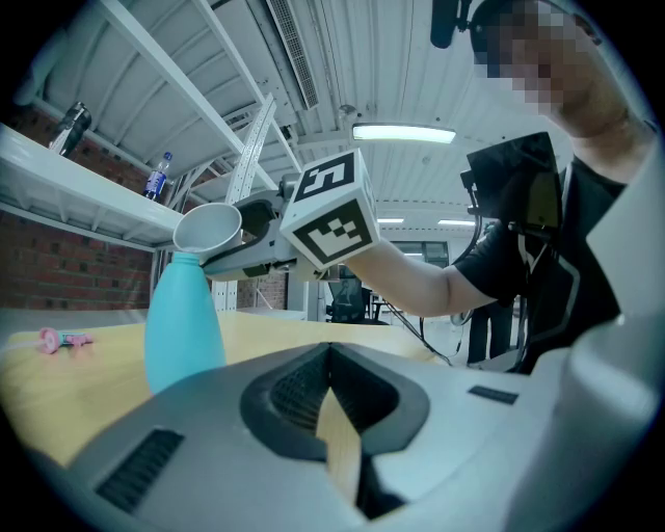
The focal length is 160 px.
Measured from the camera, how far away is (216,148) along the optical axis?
0.514 meters

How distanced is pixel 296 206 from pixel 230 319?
0.452 m

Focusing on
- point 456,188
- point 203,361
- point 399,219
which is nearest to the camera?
point 203,361

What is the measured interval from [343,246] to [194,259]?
0.453 ft

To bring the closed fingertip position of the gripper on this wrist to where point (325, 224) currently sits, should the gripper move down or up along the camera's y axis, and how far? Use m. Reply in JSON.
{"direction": "up", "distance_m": 0.084}

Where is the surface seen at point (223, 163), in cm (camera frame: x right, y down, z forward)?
(-92.4, -88.8, 105.9)

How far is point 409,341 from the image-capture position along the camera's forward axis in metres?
0.315

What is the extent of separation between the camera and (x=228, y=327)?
1.095 feet

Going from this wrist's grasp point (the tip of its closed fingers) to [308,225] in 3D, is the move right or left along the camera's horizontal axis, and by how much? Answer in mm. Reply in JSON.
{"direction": "left", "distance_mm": 25}

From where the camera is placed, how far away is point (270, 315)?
45.96 inches

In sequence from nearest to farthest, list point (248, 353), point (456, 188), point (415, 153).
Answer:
1. point (248, 353)
2. point (415, 153)
3. point (456, 188)

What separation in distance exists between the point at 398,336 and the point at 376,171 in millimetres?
2942

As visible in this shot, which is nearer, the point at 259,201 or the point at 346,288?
the point at 259,201

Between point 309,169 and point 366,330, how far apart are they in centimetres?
39.8

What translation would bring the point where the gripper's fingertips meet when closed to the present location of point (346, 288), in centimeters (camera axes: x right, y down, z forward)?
(18.4, 22.1, 178.5)

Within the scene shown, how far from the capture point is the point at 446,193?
9.406ft

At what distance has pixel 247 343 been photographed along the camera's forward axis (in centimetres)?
26.4

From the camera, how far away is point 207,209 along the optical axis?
15.6 cm

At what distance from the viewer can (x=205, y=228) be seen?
0.542ft

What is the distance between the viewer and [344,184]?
0.104 m

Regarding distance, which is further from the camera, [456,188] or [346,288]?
[456,188]

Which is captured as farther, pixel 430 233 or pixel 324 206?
pixel 430 233

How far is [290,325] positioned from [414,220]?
180.38 inches

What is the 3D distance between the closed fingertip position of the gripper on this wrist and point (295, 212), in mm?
100

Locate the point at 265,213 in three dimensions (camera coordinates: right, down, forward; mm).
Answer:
(-88, -71, 197)

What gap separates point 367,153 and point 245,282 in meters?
2.495

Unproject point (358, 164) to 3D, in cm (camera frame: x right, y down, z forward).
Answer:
(2.2, -8.0, 10.9)
